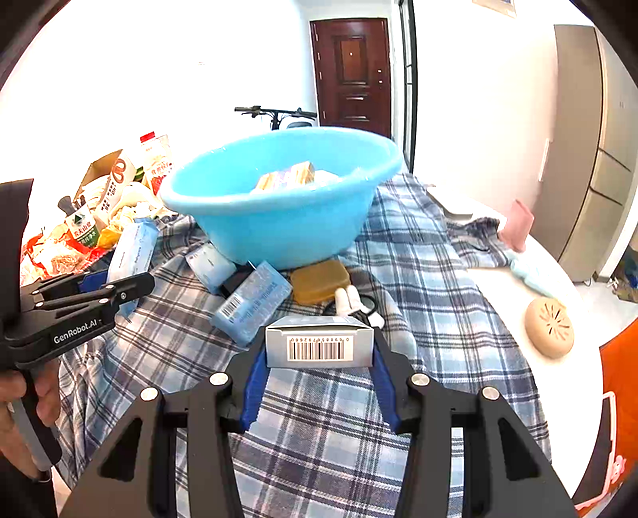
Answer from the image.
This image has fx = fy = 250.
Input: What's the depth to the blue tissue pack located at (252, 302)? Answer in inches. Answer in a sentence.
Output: Its depth is about 8.7 in.
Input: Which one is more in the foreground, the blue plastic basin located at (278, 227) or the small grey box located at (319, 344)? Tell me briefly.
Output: The small grey box, by the look of it.
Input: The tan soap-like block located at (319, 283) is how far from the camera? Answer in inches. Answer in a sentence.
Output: That's 9.8 in.
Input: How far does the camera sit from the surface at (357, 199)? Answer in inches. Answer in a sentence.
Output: The depth is 8.9 in.
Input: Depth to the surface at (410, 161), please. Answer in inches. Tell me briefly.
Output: About 94.3 in.
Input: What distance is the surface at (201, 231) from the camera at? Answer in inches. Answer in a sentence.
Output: I'd say 14.0 in.
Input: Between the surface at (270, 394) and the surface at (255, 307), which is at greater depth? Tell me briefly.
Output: Looks like the surface at (255, 307).
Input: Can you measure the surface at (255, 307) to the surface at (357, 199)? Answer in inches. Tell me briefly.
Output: Best guess: 5.5 in.
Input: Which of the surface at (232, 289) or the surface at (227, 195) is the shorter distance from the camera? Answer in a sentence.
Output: I'd say the surface at (232, 289).
